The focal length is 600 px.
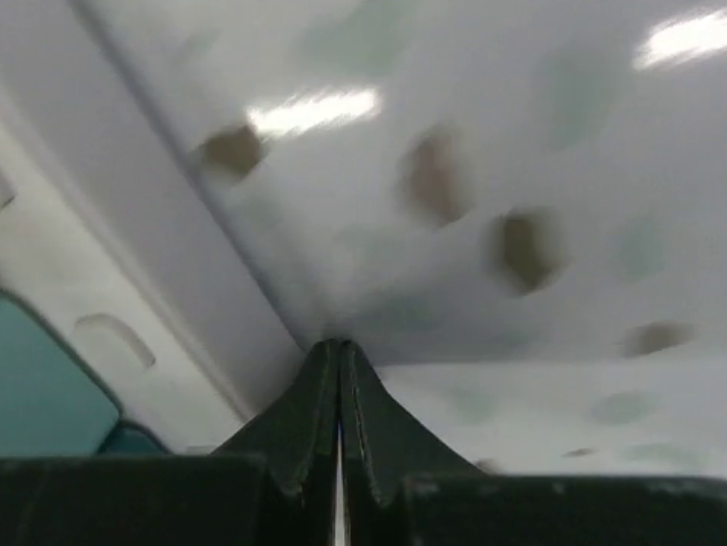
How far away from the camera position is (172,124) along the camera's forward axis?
11.9 cm

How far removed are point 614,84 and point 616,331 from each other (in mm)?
54

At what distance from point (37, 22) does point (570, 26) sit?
0.087 metres

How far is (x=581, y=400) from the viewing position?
0.142 metres

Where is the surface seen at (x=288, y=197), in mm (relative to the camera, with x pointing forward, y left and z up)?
(124, 15, 16)

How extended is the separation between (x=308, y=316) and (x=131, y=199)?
0.051 metres

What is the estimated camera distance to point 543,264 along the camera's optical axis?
11.9cm

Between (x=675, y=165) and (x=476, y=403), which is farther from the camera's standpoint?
(x=476, y=403)

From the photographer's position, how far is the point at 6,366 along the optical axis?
0.132 m

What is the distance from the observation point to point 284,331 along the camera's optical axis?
14.5cm

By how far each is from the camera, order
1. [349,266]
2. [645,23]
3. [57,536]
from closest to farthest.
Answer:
[57,536]
[645,23]
[349,266]

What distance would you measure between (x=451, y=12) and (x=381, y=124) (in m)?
0.023

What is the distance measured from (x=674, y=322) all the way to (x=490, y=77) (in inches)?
2.48

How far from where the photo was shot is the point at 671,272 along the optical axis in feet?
0.373

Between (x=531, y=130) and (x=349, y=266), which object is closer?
(x=531, y=130)

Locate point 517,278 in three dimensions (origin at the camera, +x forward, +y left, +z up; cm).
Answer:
(12.3, -3.1, -0.1)

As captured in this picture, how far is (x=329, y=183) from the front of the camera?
119 millimetres

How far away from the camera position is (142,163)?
115 mm

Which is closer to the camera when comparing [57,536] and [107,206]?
[57,536]

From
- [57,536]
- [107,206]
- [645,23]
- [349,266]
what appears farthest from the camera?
[349,266]

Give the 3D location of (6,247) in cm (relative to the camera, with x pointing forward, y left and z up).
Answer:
(12.2, 7.5, 0.5)

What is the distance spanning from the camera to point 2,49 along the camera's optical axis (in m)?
0.095
